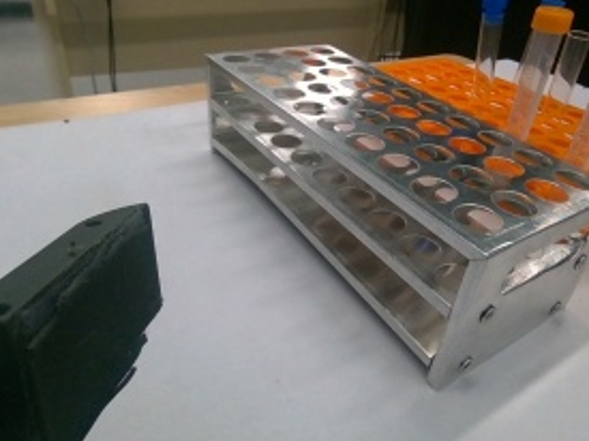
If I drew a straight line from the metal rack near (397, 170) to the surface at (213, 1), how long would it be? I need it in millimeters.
1535 mm.
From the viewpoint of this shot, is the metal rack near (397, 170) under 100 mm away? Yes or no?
No.
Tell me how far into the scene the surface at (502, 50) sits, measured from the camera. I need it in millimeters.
1343 mm.
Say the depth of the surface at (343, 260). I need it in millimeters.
240 mm.
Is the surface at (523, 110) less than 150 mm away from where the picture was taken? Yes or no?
No.
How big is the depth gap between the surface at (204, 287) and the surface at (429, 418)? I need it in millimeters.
57 mm.
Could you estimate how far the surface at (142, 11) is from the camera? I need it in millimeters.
1456 mm.
